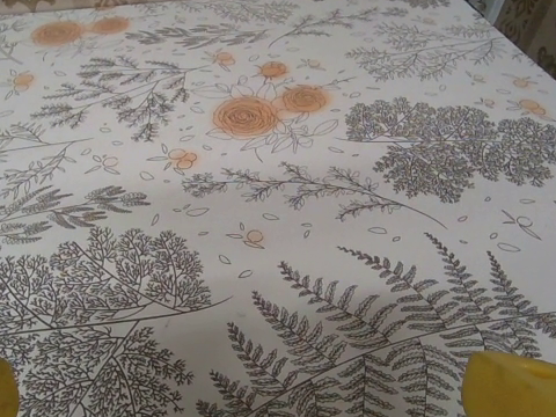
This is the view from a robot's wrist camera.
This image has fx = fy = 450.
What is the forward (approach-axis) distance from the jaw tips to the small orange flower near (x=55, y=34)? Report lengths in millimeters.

roughly 304mm

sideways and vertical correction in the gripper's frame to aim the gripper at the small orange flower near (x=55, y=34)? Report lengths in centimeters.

left by 13.9cm, then up by 4.4cm

